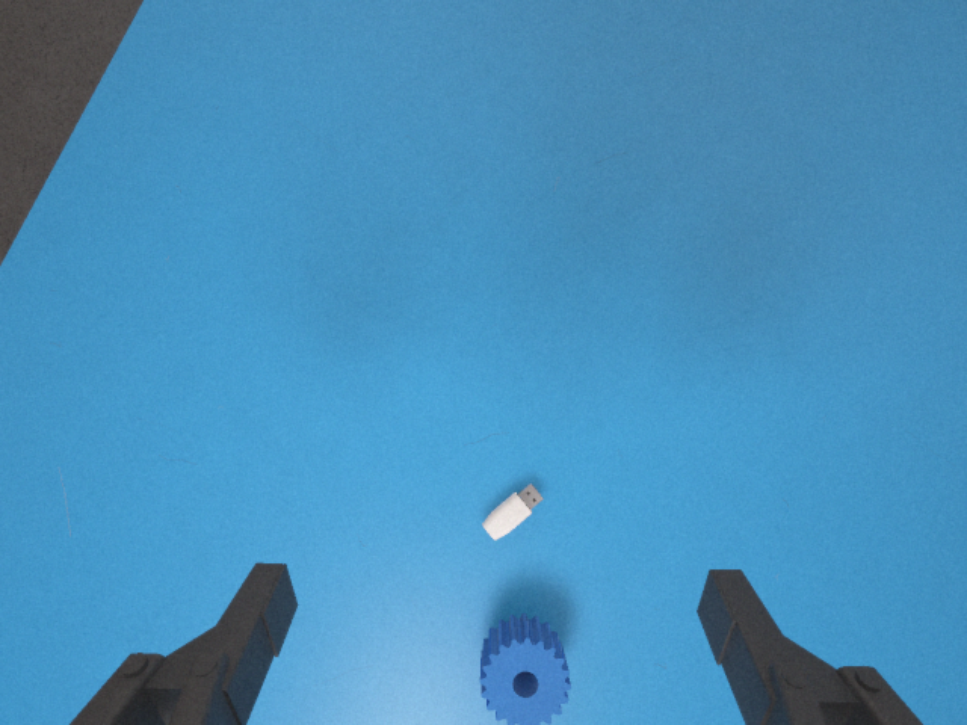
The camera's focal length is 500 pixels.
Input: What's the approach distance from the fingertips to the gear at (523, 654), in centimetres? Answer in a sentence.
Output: The along-axis distance from the fingertips to the gear at (523, 654) works out to 2.2 centimetres.
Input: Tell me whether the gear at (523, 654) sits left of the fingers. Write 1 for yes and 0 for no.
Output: 0
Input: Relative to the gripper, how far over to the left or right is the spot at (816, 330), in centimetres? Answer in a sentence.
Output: The lateral move that lines the hand up with the spot at (816, 330) is 13.1 centimetres right.
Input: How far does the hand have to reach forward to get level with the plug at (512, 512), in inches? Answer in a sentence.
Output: Only counting the approach direction, the plug at (512, 512) is forward of the fingertip plane by 2.3 inches.
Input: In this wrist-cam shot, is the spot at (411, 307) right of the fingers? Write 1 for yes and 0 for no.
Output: 0
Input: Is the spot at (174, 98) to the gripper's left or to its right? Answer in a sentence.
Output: For alignment with the spot at (174, 98), the direction of travel is left.
